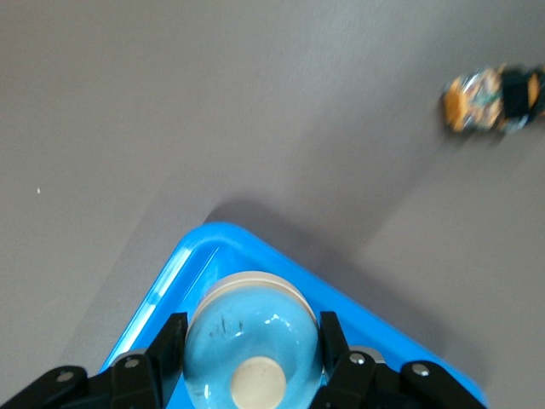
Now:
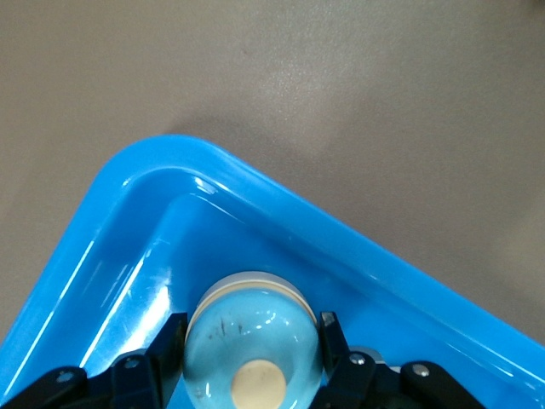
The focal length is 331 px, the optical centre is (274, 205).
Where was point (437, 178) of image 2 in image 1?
[378, 242]
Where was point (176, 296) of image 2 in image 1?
hidden
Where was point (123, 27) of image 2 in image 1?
[190, 146]
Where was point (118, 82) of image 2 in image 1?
[186, 177]
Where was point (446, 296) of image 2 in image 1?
[368, 318]
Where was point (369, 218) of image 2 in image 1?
[334, 264]
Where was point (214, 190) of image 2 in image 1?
[240, 250]
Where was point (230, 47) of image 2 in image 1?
[252, 159]
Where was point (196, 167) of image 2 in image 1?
[230, 240]
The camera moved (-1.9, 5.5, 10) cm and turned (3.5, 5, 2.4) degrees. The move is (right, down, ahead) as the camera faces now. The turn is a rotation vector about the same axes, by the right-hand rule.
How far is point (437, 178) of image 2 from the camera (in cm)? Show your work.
Same point in image 1: (378, 242)
Lens distortion: small
Without the rotation = (378, 242) rotated by (-3.5, -5, -2.4) degrees = (350, 258)
Parallax in x = 350 - 437 = -87 px
Pixels from centre = 350 - 274 = 76 px
Depth = (focal length × move right - pixels from centre × move ahead) / parallax = (331 × (-1.9) - 76 × 10) / (-87) = (-628.9 - 760) / (-87) = -1388.9 / (-87) = 16.0 cm
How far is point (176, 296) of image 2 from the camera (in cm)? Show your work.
Same point in image 1: hidden, so can't triangulate
Estimated depth ≈ 15.9 cm
